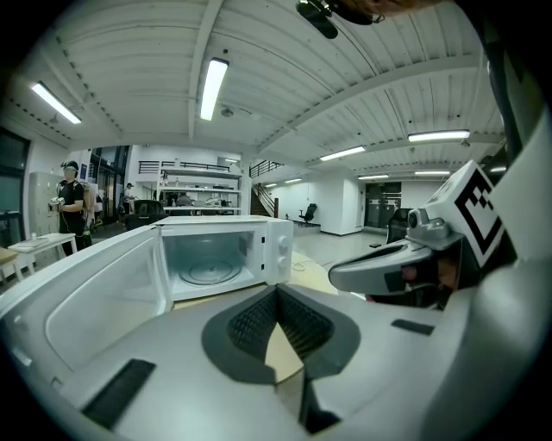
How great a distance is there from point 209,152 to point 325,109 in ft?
15.490

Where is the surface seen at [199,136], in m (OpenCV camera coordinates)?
(-1.920, -2.186, 2.685)

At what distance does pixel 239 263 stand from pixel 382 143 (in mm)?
4205

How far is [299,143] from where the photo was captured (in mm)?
3210

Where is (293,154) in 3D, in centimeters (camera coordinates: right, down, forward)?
(61.7, -224.5, 400.5)

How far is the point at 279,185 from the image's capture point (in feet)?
19.173

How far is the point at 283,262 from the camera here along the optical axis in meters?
0.459

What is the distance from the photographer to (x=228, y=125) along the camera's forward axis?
2.396 m

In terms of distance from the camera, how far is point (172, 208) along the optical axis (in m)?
2.398

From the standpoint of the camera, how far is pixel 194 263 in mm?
507

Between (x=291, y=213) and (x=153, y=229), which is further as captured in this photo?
(x=291, y=213)

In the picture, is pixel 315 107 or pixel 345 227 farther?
pixel 345 227

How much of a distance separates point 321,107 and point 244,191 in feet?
8.620

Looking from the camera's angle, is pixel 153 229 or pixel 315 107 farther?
pixel 315 107

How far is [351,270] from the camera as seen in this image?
112 mm

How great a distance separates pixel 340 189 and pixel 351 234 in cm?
200.1

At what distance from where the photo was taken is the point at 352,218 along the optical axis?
5009mm
